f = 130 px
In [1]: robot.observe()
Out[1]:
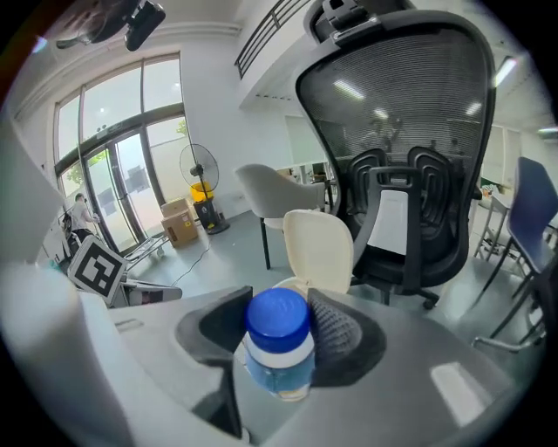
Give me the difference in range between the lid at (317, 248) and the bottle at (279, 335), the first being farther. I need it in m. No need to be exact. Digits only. 0.2
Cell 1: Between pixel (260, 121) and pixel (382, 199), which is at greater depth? pixel (260, 121)
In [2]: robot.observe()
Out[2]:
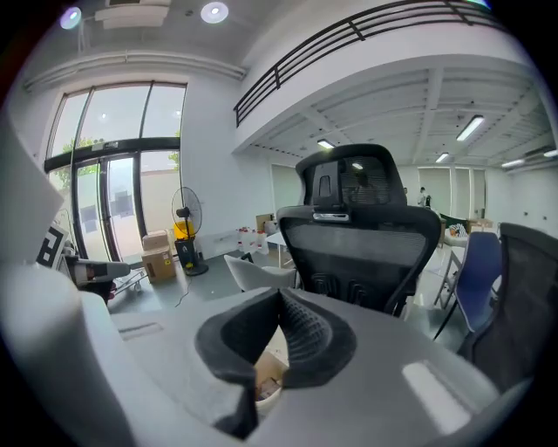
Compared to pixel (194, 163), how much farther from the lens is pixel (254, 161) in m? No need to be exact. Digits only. 1.0
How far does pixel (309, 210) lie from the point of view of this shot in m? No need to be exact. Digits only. 0.4
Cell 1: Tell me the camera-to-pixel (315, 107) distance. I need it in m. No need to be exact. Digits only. 0.3
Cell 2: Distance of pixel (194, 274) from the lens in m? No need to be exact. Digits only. 1.9
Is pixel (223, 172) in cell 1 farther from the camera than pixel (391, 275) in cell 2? Yes.
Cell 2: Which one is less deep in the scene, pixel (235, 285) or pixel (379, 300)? pixel (379, 300)
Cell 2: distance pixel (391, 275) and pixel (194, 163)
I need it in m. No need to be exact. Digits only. 3.3
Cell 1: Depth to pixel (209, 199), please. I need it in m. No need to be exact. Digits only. 2.3
